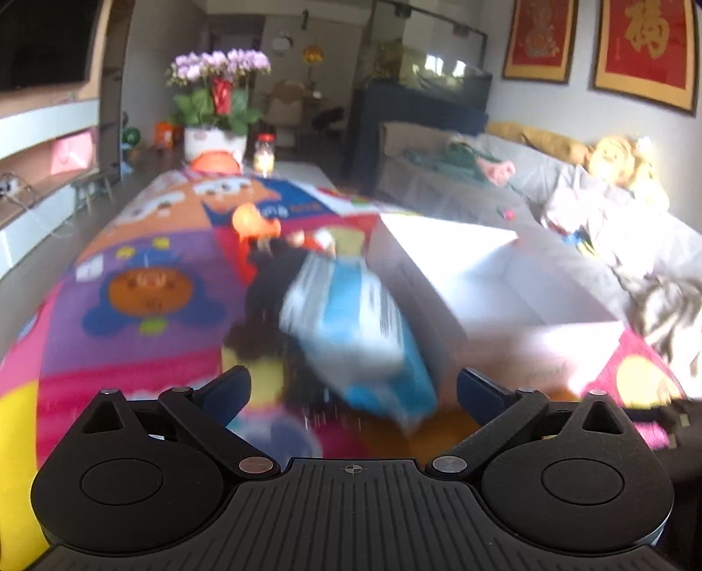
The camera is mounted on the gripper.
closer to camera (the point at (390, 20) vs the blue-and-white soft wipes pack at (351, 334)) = blue-and-white soft wipes pack at (351, 334)
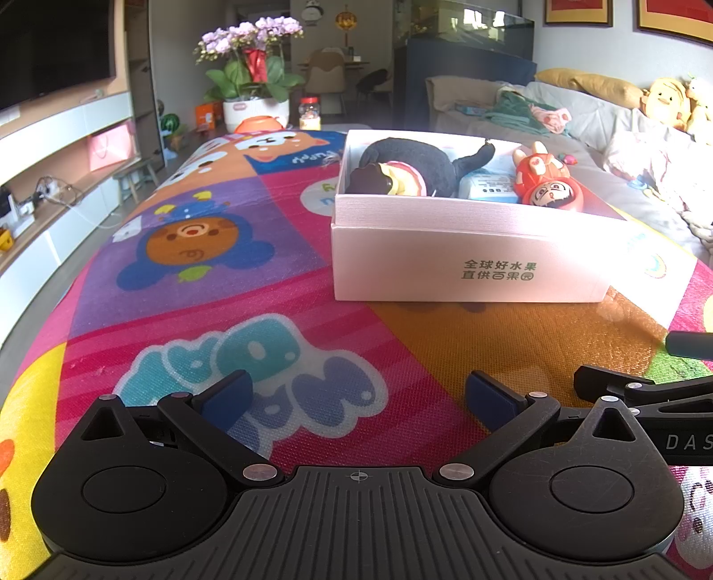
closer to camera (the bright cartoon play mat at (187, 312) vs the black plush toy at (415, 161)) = bright cartoon play mat
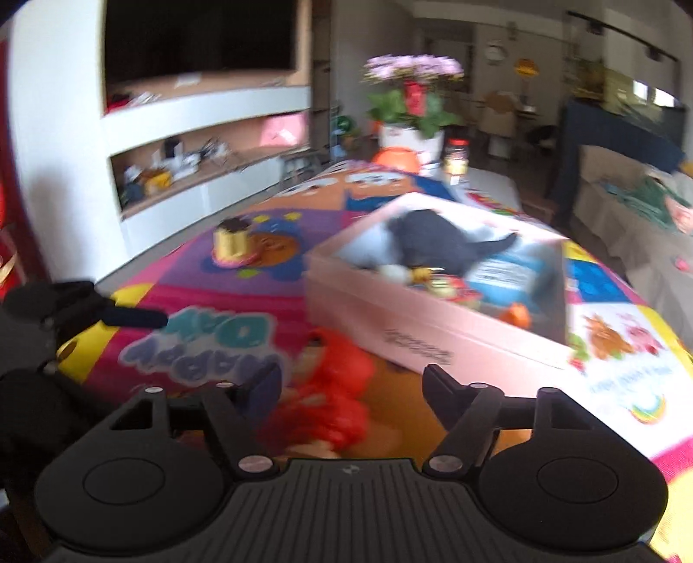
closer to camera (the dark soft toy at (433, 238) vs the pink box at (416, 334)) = pink box
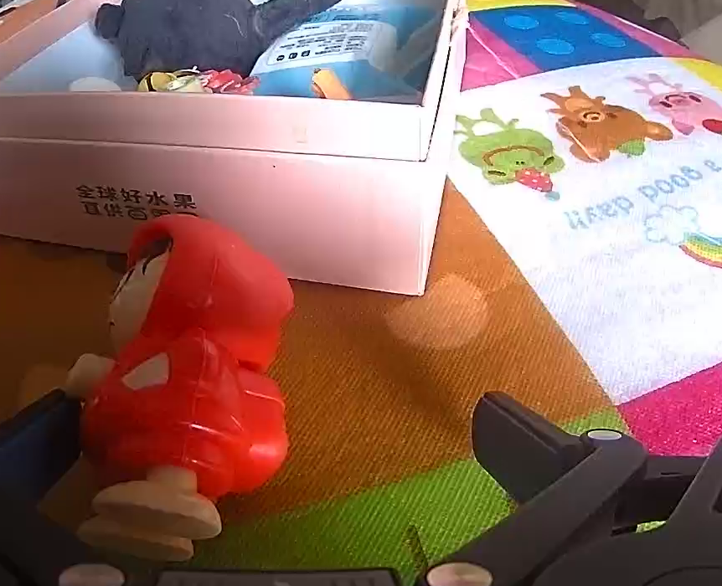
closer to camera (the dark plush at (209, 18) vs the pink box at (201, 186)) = pink box
